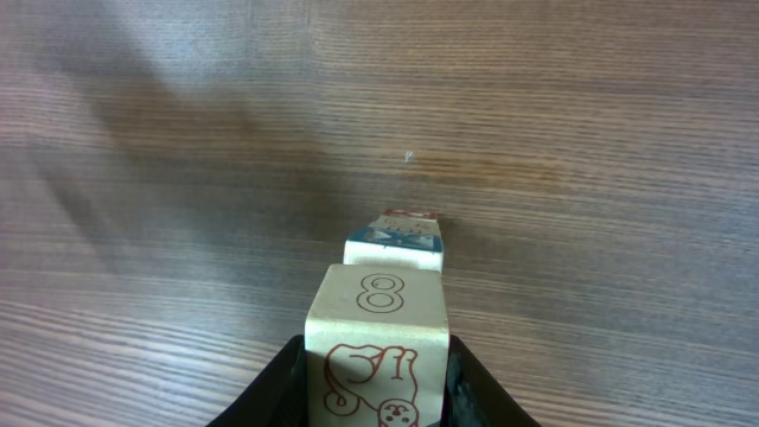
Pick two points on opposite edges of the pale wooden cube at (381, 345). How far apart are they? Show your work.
Actual span ≈ 3.1 cm
Edges: (305, 345), (447, 345)
Apparent span = 447 - 305 = 142 px
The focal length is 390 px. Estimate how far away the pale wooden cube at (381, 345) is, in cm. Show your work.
Distance from the camera = focal length × actual span / apparent span = 390 × 3.1 / 142 = 8.5 cm
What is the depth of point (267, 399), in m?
0.063
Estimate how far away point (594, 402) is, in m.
0.231
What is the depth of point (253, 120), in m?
0.241
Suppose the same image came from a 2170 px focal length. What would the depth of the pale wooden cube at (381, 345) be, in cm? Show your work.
Distance from the camera = focal length × actual span / apparent span = 2170 × 3.1 / 142 = 47.4 cm
